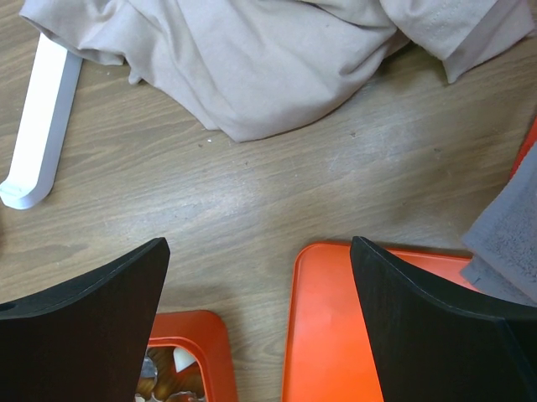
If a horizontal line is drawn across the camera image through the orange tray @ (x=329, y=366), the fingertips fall above it.
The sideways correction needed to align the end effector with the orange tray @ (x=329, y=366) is 56 mm to the right.
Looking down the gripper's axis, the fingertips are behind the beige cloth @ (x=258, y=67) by 150 mm.
